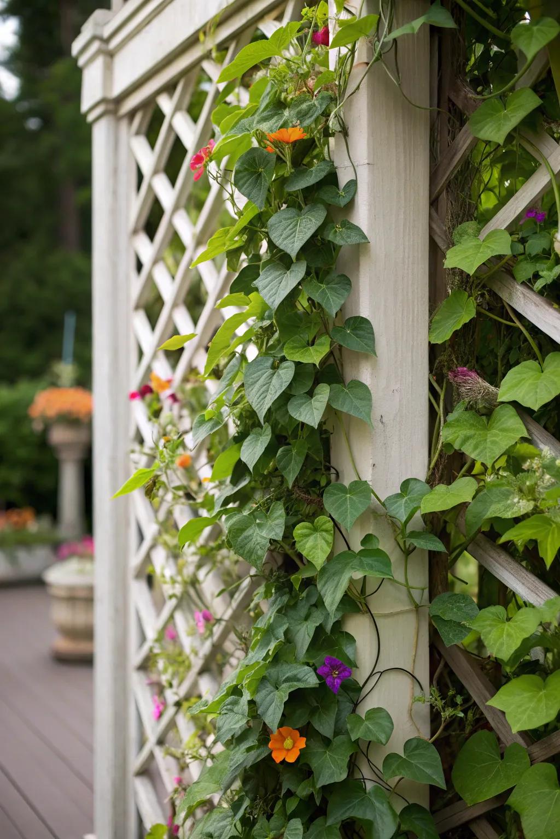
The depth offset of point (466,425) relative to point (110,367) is -0.86 m.
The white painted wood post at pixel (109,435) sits 2.69 m from the camera.
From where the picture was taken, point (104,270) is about 2.71 m away.
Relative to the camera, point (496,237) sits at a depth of 1.81 m.
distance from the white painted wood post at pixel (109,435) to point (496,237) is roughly 1.16 m
